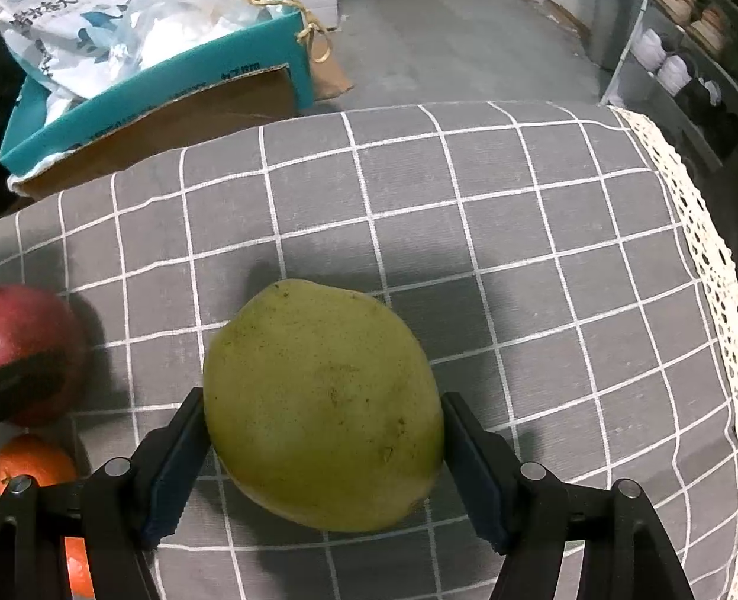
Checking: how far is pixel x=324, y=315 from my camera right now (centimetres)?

9.1 centimetres

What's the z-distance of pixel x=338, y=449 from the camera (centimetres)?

7.7 centimetres

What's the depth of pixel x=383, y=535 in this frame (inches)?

4.8 inches

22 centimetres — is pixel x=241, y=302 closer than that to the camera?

yes

